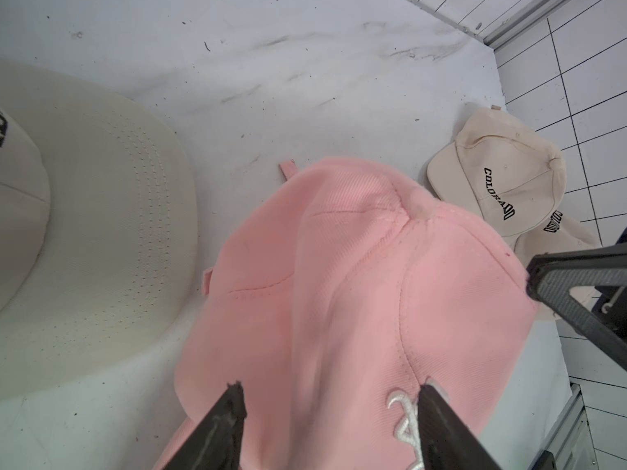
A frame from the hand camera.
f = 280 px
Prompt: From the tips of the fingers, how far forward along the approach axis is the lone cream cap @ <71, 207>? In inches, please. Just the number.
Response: 3.3

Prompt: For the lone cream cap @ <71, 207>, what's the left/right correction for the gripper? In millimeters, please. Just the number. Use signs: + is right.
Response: -144

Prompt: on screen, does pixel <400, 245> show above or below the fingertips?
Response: above

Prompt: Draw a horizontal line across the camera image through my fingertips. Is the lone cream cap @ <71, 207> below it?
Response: no

